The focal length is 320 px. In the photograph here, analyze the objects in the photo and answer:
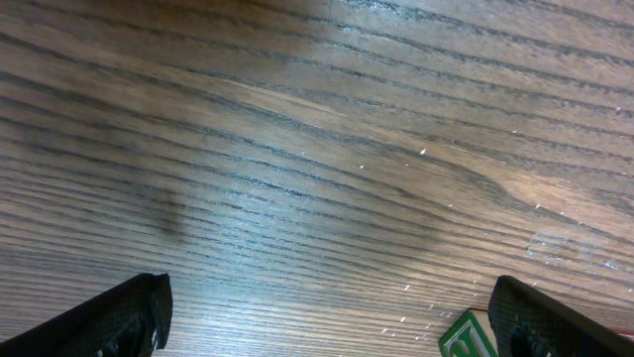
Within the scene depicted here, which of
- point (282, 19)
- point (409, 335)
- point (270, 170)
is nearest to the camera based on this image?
point (282, 19)

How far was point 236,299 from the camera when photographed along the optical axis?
12.7cm

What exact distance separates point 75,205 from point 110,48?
51 millimetres

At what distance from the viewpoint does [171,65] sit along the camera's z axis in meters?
0.078

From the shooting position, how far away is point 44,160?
0.088m

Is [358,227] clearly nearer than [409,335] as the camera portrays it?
Yes

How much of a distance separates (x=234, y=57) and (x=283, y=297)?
0.304ft

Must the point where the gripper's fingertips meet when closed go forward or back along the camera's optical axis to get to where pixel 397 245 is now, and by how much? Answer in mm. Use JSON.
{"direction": "forward", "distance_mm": 25}

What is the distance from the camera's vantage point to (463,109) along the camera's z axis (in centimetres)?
9.3

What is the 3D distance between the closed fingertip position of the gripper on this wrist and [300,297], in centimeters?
3.9

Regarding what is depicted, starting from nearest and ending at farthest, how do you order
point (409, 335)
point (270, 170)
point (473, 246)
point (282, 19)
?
1. point (282, 19)
2. point (270, 170)
3. point (473, 246)
4. point (409, 335)

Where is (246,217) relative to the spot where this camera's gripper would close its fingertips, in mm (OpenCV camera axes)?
(-23, -21, 11)

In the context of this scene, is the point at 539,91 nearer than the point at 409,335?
Yes

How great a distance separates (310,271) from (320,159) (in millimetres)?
49

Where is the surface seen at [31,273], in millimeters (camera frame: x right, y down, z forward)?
(-97, 32, 108)

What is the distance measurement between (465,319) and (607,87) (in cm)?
10.9

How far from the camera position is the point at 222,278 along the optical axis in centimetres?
12.0

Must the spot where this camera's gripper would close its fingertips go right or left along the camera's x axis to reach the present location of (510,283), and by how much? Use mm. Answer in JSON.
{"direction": "right", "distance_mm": 53}

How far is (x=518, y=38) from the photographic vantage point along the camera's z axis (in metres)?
0.084

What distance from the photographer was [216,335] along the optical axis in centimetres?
13.8

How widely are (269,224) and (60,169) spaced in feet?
0.203

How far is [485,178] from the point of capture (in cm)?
10.8

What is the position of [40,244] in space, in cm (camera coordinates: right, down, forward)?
(-8.9, 2.1, 10.2)

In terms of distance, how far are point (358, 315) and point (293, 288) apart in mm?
35

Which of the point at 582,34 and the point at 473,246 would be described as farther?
the point at 473,246

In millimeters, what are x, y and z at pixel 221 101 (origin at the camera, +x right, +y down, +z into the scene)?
(-25, -20, 84)

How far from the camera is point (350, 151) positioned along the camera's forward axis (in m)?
0.097
